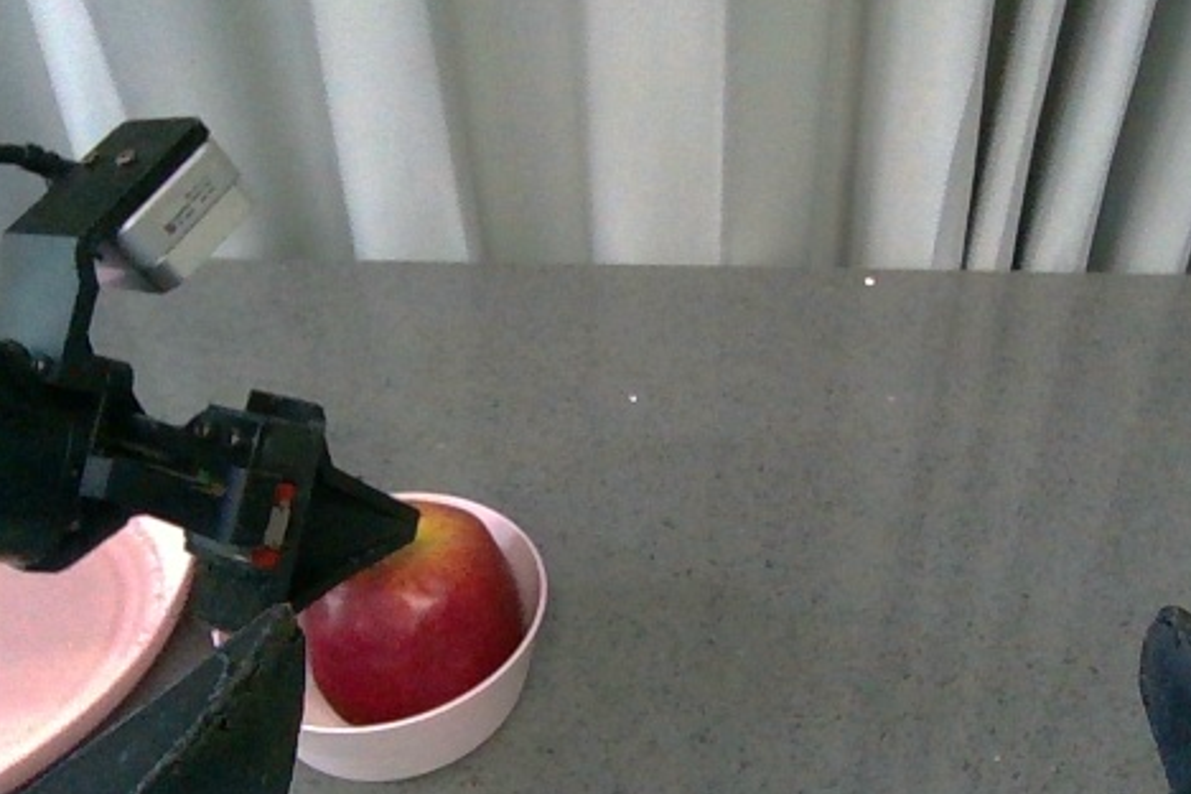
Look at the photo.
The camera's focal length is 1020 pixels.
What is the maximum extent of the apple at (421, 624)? around 3.2 inches
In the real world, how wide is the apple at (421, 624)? Best guess: 2.2 inches.
